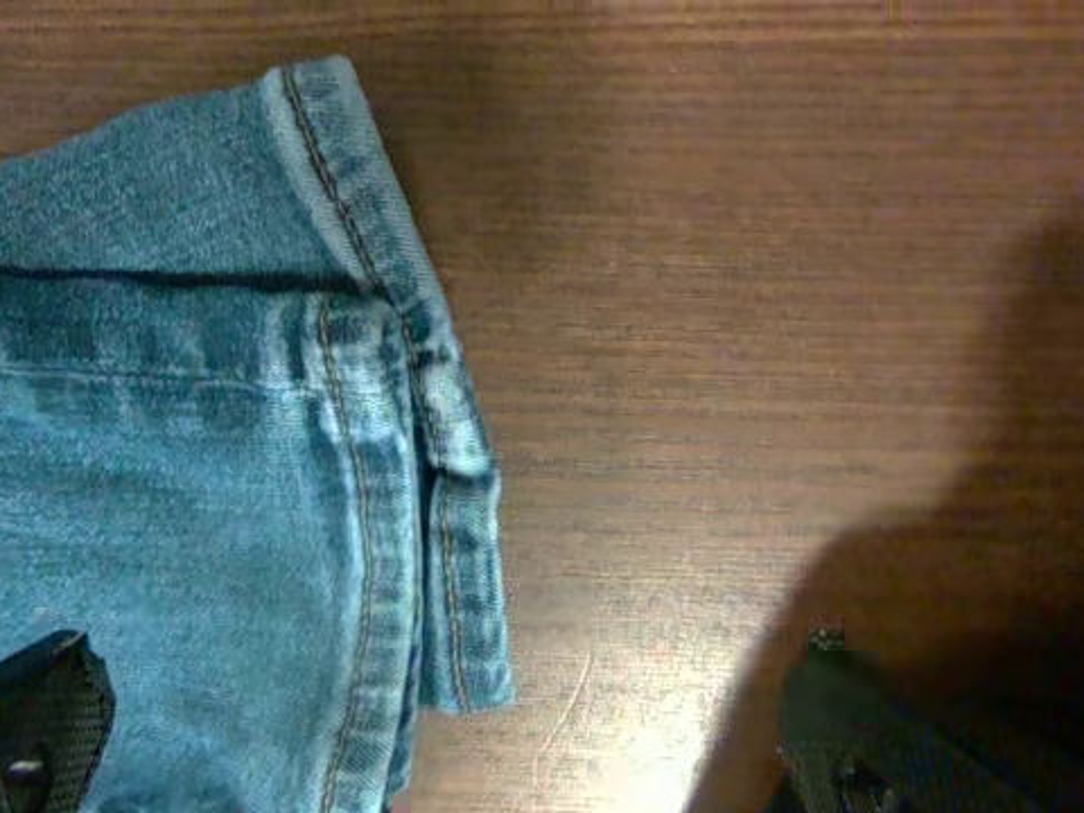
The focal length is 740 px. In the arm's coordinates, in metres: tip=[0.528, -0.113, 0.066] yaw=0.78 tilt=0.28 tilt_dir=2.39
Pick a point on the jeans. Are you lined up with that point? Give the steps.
Jeans: at (102, 421)
Going straight down, the gripper lands at: (444, 529)
Error right in the picture: about -0.072 m
Error up in the picture: about 0.022 m
Picture right, in the arm's axes = (cos(yaw), sin(yaw)) = (cos(0.78), sin(0.78)) = (0.711, 0.703)
Picture up, in the arm's axes = (-sin(yaw), cos(yaw)) = (-0.703, 0.711)
Move = error right * picture right + error up * picture up = -0.072 * (0.711, 0.703) + 0.022 * (-0.703, 0.711) = (-0.067, -0.035) m
Goal = tip + move = (0.528, -0.113) + (-0.067, -0.035) = (0.461, -0.148) m
Distance to move = sqrt((-0.067)^2 + (-0.035)^2) = 0.076 m
Lined up (within 0.02 m)? 0.076 >= 0.02, so no
